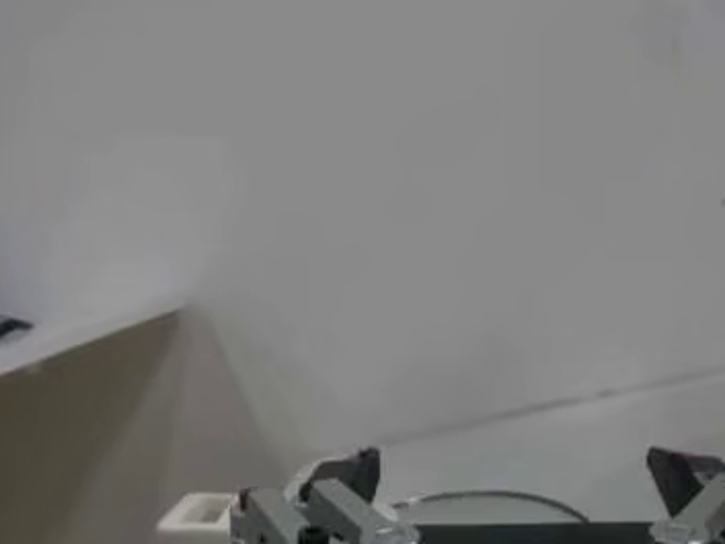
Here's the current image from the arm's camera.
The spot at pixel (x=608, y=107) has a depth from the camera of 62.7 cm.
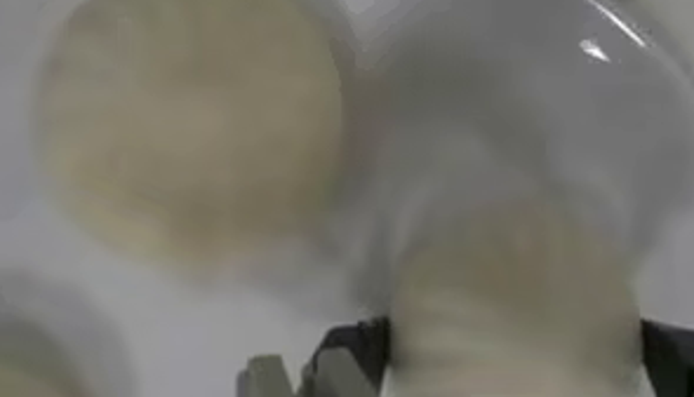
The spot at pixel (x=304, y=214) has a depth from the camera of 22.6 cm.
